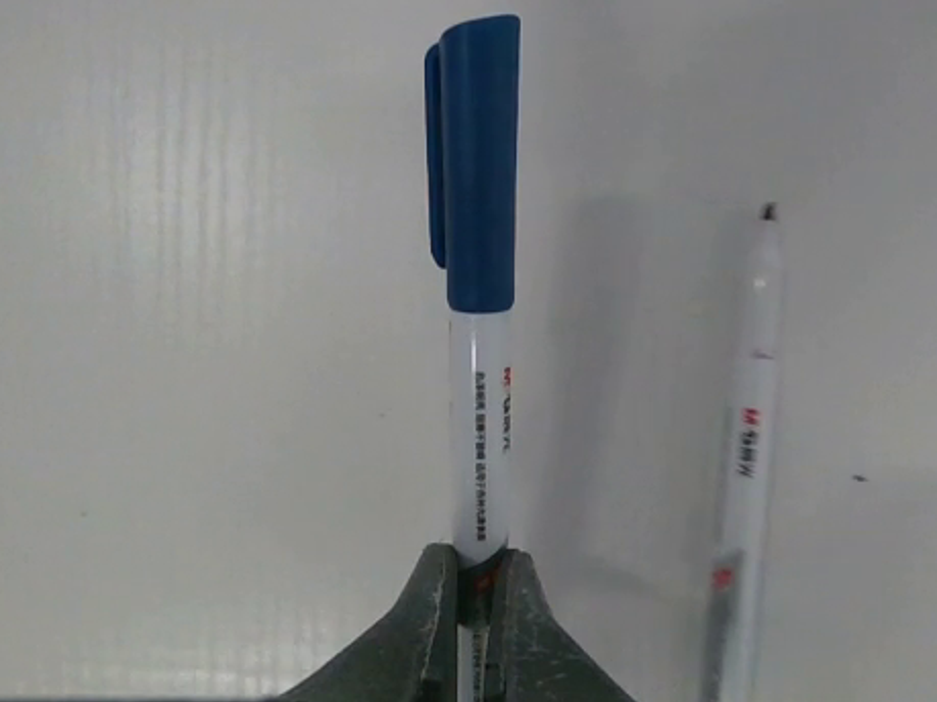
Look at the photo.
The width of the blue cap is 1.3 cm.
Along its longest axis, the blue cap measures 4.1 cm.
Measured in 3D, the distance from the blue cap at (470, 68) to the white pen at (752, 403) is 9.7 cm.
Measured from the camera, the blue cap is 11.3 cm away.
